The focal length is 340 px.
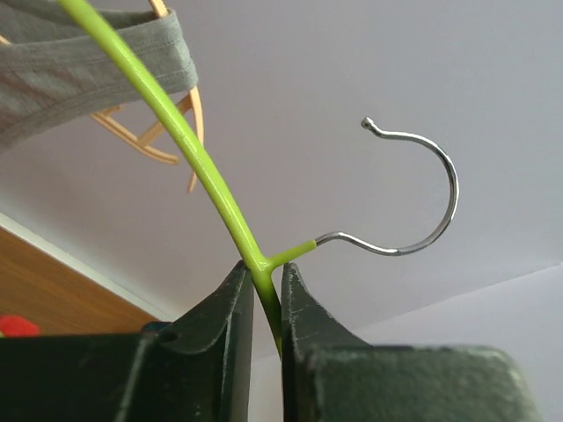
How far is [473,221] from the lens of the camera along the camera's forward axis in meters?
0.724

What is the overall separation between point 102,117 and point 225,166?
0.317 metres

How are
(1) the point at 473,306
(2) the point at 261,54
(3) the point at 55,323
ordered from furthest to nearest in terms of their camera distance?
(1) the point at 473,306 → (3) the point at 55,323 → (2) the point at 261,54

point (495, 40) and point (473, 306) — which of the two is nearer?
point (495, 40)

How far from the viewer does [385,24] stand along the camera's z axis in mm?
443

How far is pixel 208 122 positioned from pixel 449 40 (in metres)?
0.358

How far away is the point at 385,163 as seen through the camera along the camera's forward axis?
59.5 cm

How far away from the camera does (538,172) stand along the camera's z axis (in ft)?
2.127

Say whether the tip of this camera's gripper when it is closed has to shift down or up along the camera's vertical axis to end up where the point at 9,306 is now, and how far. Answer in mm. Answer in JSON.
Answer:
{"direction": "down", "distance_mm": 116}

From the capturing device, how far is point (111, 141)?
50.9 centimetres

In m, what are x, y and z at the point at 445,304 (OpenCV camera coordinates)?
(0.428, 0.246, 0.921)

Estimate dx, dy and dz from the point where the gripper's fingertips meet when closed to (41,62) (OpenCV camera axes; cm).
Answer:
(-14.3, -11.7, 6.1)

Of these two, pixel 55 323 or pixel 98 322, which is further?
pixel 98 322

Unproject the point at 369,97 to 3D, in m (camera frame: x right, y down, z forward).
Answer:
(0.123, -0.174, 0.508)

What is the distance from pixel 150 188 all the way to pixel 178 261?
0.197 meters

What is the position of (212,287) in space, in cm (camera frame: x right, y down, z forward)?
(-17.2, 17.0, 78.6)

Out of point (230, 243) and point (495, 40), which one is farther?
point (230, 243)

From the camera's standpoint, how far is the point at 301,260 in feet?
2.468

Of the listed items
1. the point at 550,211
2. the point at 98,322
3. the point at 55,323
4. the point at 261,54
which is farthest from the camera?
the point at 550,211

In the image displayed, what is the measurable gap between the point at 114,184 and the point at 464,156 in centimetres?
60.2

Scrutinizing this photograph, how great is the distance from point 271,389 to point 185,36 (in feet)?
3.114

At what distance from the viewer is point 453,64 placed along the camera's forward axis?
0.489 meters

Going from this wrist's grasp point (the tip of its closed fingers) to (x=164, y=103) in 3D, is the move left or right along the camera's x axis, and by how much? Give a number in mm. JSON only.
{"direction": "left", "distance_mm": 32}

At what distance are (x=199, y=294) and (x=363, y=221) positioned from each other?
0.415m

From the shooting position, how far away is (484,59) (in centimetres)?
48.9

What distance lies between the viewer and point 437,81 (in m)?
0.504

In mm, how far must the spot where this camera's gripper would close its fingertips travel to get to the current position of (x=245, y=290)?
34
